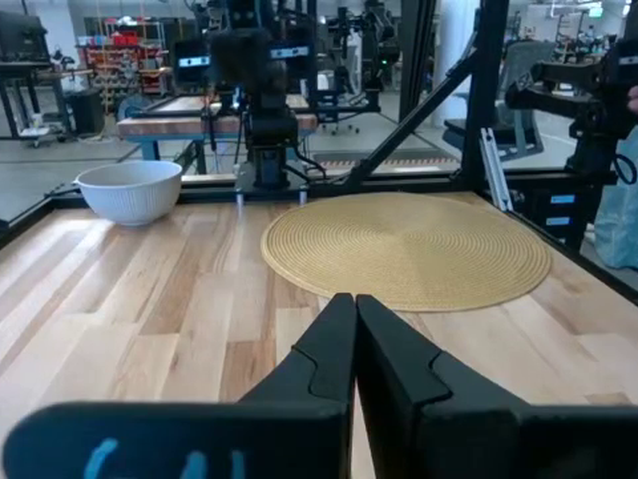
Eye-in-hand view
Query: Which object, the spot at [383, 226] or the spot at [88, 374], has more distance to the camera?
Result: The spot at [383, 226]
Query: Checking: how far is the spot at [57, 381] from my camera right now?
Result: 0.349m
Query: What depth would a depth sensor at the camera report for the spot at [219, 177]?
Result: 0.836m
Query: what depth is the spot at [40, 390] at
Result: 0.340m
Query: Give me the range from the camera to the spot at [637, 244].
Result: 1.686m
